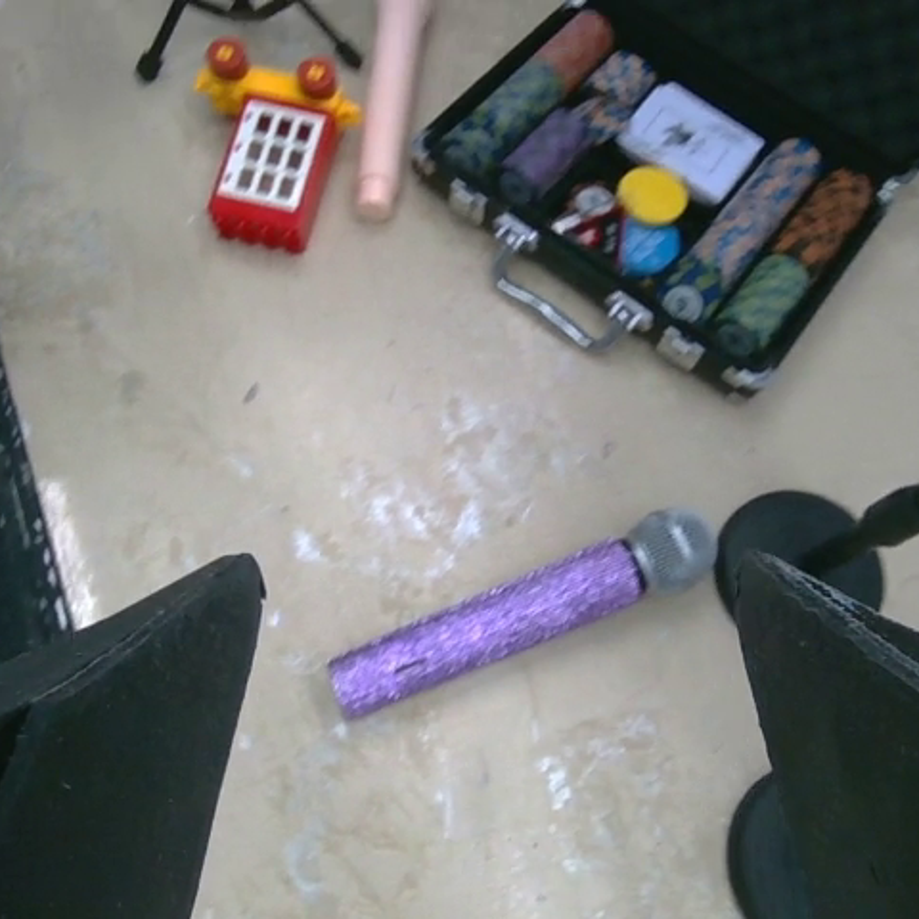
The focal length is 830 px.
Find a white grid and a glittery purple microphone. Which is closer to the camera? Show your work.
White grid: pixel (270, 148), depth ≈ 56.7 cm
Glittery purple microphone: pixel (581, 588), depth ≈ 48.0 cm
Depths: 48.0 < 56.7
Answer: glittery purple microphone
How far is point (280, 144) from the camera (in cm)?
56.8
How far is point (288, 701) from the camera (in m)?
0.48
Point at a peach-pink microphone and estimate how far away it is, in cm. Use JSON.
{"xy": [378, 177], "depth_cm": 58.1}
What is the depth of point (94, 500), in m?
0.51
